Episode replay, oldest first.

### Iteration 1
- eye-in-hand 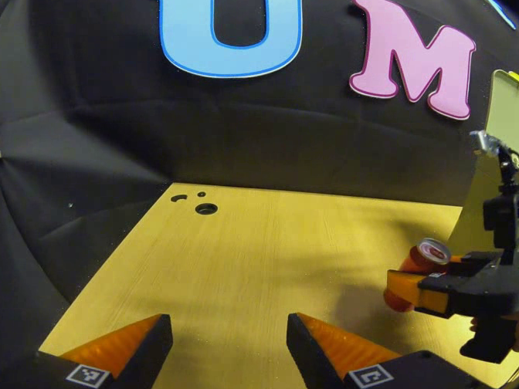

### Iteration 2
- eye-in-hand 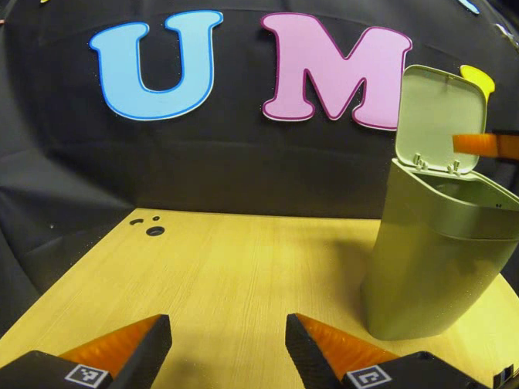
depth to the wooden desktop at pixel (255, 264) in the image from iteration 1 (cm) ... 42.4
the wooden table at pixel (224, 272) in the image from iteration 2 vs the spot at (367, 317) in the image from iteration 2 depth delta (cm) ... 13.3
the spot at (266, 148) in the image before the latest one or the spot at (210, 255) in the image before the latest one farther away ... spot at (266, 148) in the image before the latest one
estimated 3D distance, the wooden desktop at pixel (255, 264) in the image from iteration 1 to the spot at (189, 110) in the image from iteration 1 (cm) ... 39.8
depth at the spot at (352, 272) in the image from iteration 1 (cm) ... 41.8
